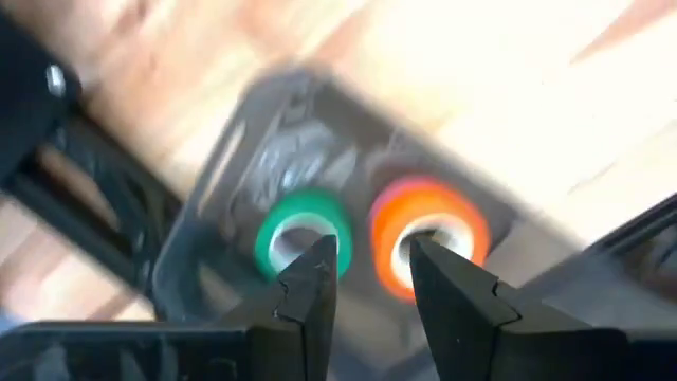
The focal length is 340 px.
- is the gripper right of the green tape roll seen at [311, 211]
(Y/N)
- Y
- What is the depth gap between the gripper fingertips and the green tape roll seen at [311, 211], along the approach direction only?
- The green tape roll seen at [311, 211] is 10.2 cm ahead.
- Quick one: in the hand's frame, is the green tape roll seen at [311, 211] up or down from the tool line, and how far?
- The gripper's vertical error to the green tape roll seen at [311, 211], expressed in its own frame, is 2.9 cm down.
